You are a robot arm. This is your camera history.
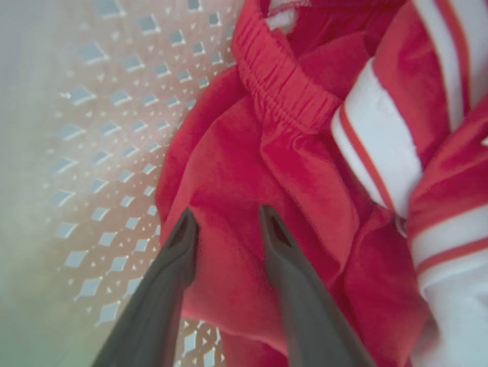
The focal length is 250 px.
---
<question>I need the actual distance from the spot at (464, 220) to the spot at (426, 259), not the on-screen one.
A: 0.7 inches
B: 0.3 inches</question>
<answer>A</answer>
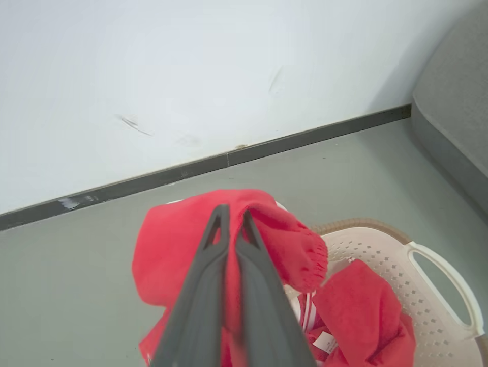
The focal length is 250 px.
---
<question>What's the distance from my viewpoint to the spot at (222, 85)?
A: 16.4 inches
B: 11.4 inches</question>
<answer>A</answer>
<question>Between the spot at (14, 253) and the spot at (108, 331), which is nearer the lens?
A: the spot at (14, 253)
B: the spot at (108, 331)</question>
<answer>B</answer>
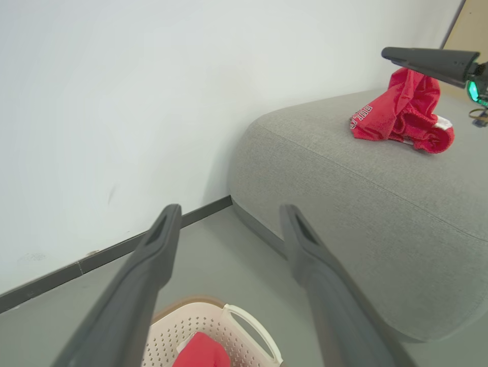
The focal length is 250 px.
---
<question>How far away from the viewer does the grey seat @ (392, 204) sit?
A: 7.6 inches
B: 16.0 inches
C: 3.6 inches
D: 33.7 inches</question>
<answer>B</answer>
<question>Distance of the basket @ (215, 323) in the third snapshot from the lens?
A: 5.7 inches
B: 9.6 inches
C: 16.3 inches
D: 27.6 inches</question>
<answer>C</answer>
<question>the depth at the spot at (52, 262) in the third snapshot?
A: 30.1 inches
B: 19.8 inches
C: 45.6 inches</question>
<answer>B</answer>
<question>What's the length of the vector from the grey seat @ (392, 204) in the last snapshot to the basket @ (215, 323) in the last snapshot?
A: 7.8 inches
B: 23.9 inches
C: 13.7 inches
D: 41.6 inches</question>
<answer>C</answer>
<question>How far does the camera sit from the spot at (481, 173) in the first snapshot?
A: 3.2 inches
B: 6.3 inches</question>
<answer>A</answer>
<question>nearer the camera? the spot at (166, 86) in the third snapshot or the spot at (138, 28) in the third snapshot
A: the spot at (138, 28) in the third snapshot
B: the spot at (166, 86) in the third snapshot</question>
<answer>A</answer>
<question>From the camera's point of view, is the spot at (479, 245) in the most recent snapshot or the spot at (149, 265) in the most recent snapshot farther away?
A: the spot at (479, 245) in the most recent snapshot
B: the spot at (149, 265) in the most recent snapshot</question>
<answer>A</answer>
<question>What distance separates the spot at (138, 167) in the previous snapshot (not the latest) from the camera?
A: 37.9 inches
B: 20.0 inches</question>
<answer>B</answer>
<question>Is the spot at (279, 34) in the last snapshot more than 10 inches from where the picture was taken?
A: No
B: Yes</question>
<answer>B</answer>
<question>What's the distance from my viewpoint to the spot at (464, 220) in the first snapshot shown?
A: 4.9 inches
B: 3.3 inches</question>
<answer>B</answer>
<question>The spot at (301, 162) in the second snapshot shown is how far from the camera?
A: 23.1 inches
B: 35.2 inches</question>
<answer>A</answer>
